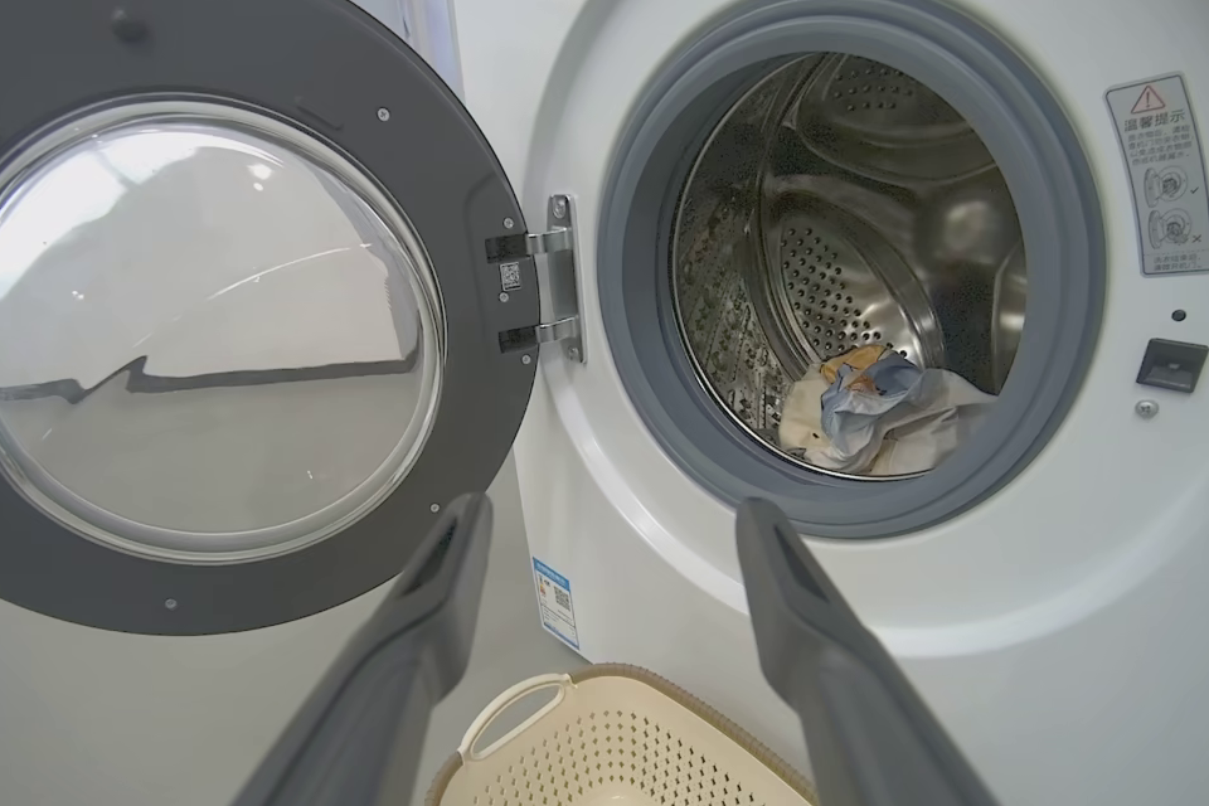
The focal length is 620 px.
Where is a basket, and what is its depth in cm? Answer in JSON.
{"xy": [569, 765], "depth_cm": 53.4}
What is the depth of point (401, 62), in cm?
38.0
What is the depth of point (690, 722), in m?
0.50
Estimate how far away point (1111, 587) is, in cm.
29.6
